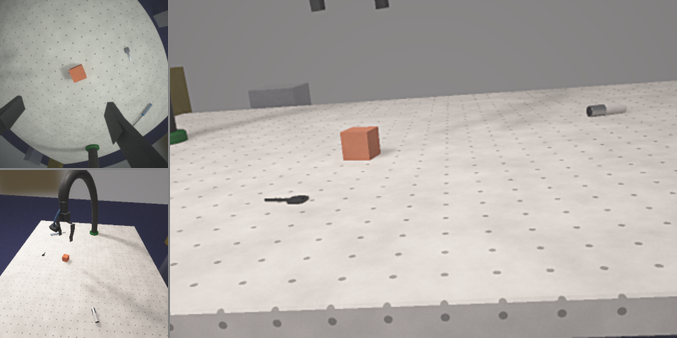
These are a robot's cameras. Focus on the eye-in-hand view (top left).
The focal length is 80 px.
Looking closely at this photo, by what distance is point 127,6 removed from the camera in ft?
0.640

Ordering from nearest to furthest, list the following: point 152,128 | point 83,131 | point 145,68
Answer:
point 145,68
point 83,131
point 152,128

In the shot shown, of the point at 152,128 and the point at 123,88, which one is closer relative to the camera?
the point at 123,88

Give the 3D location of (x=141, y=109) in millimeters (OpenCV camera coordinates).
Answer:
(292, 127, 347)

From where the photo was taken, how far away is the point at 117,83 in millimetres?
297

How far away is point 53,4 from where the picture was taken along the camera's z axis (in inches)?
7.60

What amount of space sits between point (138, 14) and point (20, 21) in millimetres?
464

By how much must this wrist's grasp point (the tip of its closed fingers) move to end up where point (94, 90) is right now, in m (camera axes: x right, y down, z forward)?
(0.063, -0.002, 0.215)

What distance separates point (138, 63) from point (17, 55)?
1.554ft

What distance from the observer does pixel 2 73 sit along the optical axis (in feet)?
0.876

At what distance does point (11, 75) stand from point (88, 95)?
349 millimetres

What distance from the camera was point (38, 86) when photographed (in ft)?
0.966

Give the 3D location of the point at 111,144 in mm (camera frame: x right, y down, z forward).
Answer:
(189, 395, 439)

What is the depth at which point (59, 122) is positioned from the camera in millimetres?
355

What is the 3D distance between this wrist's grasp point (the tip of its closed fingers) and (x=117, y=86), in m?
0.261

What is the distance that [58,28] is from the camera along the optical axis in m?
0.229

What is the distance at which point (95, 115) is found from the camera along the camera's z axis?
344 mm

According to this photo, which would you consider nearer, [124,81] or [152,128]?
[124,81]

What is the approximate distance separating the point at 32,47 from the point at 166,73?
61.1 cm

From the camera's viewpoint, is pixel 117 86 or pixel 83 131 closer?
pixel 117 86

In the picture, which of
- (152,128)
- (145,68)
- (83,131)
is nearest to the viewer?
(145,68)

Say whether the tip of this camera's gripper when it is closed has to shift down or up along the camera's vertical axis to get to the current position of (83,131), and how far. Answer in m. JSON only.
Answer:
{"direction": "down", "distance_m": 0.208}

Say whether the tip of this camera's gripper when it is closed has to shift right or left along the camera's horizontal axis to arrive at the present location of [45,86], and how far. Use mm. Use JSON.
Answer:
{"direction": "left", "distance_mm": 119}

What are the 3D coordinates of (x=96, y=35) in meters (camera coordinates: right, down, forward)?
(0.043, -0.155, 0.241)

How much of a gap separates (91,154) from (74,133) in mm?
180

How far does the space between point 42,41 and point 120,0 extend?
1.098ft

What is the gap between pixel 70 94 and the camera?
0.308 metres
